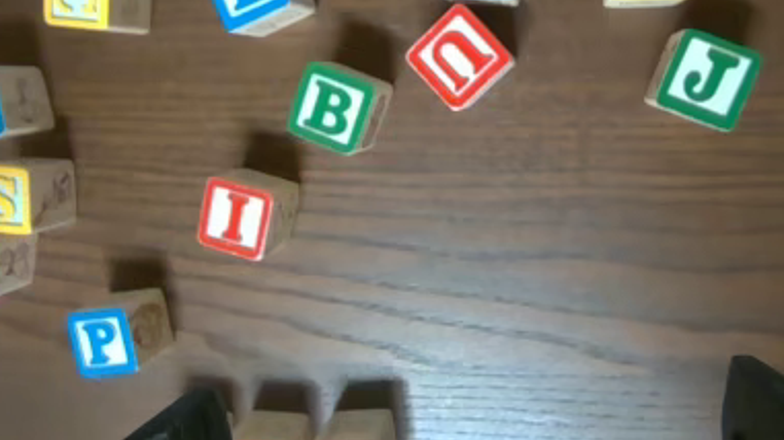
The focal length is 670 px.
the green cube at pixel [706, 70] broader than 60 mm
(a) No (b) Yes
(a) No

